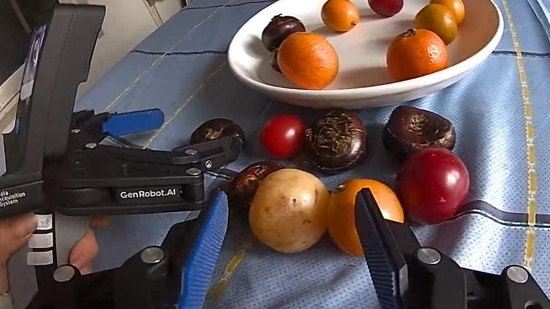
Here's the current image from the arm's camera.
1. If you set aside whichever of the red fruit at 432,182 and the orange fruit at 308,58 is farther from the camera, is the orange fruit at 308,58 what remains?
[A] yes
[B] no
[B] no
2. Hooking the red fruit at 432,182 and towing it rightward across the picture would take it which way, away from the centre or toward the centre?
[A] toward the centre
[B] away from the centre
[B] away from the centre
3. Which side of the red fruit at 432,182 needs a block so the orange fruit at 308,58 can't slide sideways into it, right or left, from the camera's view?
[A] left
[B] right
[A] left
